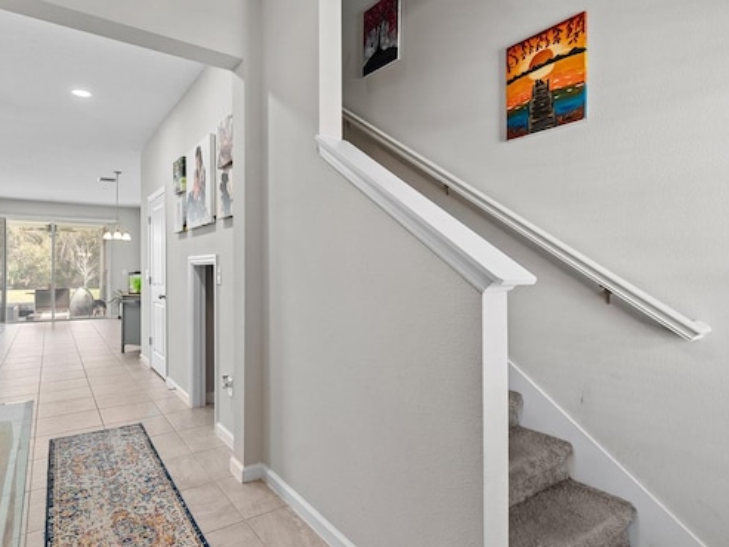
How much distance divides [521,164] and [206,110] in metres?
2.61

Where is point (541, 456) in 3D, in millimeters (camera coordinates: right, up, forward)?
(832, -873, 2112)

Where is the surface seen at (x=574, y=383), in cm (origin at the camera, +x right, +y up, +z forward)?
(105, -56, 227)

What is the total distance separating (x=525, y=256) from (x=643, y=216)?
559 millimetres

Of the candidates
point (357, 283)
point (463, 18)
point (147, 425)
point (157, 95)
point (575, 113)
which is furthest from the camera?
point (157, 95)

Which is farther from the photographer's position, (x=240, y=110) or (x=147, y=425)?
(x=147, y=425)

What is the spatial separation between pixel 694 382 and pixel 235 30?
285 cm

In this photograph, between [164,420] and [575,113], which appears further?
[164,420]

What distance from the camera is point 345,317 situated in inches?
73.1

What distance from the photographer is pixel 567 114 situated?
2277 millimetres

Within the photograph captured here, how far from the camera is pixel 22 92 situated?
3.80 metres

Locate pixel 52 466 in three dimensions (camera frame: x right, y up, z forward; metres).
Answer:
(-2.00, -1.24, 2.51)

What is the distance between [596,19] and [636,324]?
4.78 ft

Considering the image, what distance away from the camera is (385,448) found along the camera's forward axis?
1635 millimetres

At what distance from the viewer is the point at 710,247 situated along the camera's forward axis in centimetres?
189

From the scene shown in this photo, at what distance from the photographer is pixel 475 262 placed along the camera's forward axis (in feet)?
4.15

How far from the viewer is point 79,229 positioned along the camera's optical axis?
9.93 meters

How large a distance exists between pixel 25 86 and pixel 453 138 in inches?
154

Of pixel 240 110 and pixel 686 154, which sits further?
pixel 240 110

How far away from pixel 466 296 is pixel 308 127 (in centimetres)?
125

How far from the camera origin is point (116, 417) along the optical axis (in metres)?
3.41

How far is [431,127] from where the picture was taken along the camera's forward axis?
2.93 metres

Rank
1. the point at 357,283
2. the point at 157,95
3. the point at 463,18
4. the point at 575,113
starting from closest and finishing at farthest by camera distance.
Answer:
the point at 357,283, the point at 575,113, the point at 463,18, the point at 157,95
